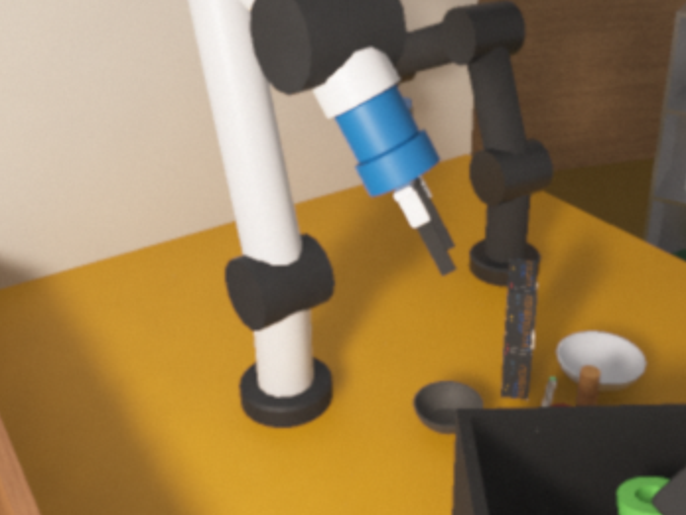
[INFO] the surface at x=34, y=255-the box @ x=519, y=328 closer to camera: box @ x=519, y=328
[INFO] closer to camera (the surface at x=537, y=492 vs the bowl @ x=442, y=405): surface at x=537, y=492
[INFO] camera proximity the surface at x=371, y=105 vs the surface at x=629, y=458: surface at x=371, y=105
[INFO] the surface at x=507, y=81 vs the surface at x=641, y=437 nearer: surface at x=641, y=437
